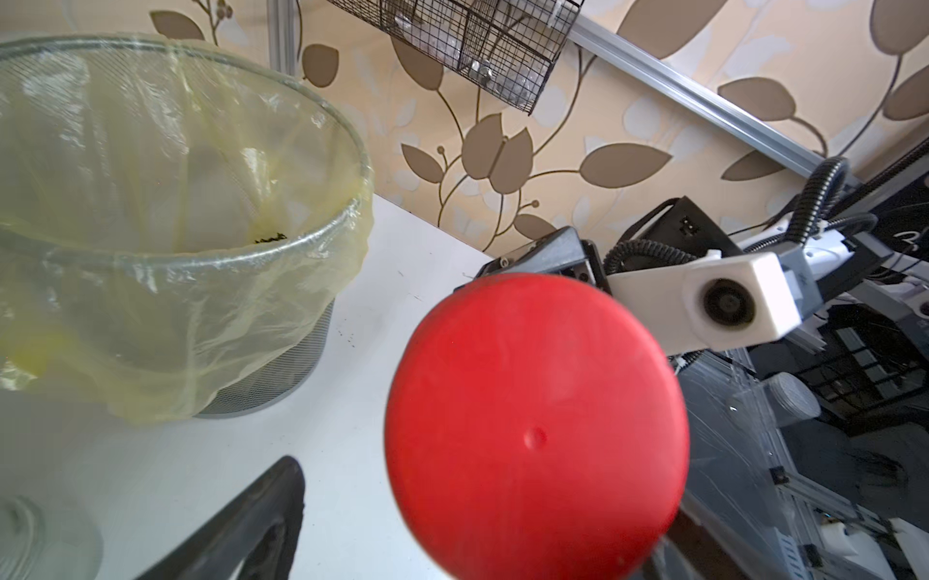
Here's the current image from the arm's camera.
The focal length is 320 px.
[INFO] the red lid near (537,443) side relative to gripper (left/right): right
